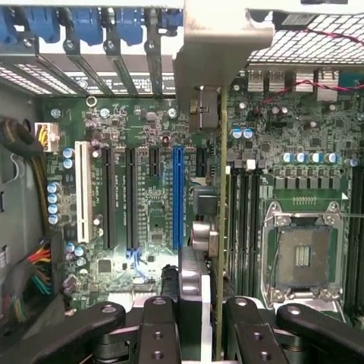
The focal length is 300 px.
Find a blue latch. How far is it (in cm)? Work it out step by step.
Position in the image: (87, 27)
Edges: (74, 28), (100, 23)
Size in the image = sqrt((100 - 74)**2 + (28 - 23)**2) = 26 px
Real size ~ 1.2 cm
Distance from the camera = focal length * real size / size in the image = 300 * 1.2 / 26 = 13.8 cm
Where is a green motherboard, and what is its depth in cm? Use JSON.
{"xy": [140, 136], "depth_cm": 26.0}
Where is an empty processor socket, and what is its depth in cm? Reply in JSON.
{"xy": [312, 253], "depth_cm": 27.4}
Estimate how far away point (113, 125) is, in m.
0.26
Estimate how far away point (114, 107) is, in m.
0.26
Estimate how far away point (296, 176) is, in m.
0.27
